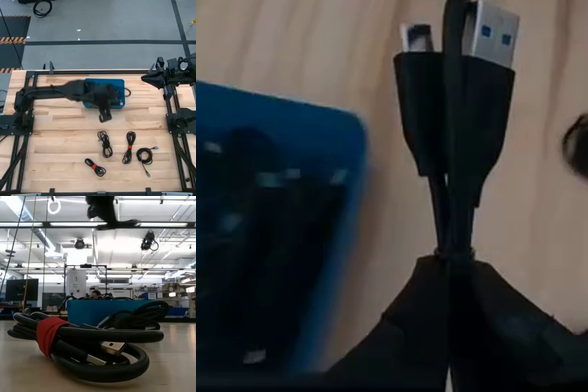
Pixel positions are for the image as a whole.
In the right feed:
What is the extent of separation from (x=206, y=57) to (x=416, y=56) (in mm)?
346

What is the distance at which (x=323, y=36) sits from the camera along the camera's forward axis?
399 millimetres

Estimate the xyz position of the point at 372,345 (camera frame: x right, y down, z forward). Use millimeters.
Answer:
(-3, 22, 66)

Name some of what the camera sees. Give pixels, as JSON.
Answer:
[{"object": "cable", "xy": [456, 83]}]

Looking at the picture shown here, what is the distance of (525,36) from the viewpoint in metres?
0.382

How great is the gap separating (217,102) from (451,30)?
26.6 cm

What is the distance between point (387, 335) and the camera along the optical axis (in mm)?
69

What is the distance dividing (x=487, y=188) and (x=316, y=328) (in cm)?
16.4

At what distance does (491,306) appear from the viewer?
3.12 inches

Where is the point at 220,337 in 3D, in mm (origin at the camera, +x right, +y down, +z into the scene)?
(-118, 98, 323)

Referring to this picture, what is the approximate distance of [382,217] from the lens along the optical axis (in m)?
0.355

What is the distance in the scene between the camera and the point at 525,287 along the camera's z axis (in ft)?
1.092

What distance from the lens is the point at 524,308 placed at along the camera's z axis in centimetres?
7.8

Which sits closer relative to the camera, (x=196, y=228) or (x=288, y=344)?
(x=288, y=344)

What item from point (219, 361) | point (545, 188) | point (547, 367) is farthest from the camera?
point (545, 188)

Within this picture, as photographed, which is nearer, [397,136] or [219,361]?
[219,361]

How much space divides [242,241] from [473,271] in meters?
0.259

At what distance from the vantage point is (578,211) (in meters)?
0.342
